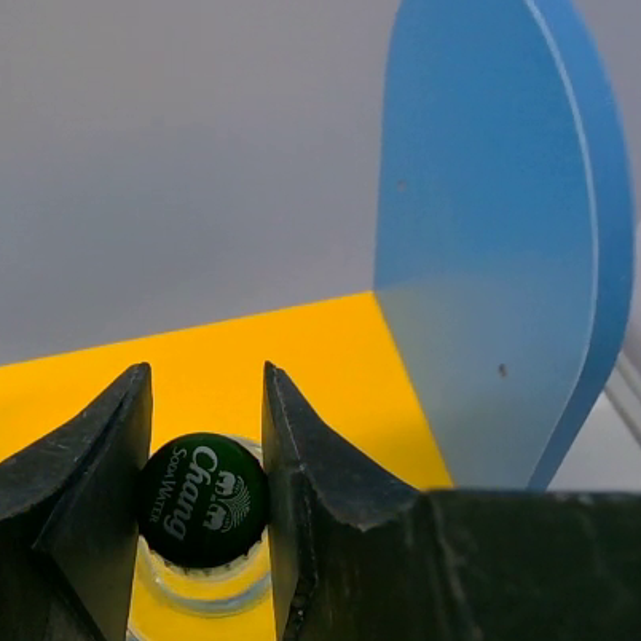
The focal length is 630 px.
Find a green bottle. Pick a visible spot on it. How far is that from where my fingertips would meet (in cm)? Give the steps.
Where the fingertips would meet: at (205, 380), depth ≈ 14.9 cm
Green bottle: at (203, 488), depth ≈ 11.5 cm
Ahead = object depth - fingertip depth = 11.5 - 14.9 = -3.4 cm
Right of the fingertips ≈ 0.1 cm
Down from the fingertips ≈ 1.6 cm
Straight-line distance = √(ahead² + right² + down²) = √((-3.4)² + 0.1² + 1.6²) = 3.8 cm
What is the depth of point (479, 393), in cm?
29.0
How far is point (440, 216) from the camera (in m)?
0.293
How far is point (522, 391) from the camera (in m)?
0.243
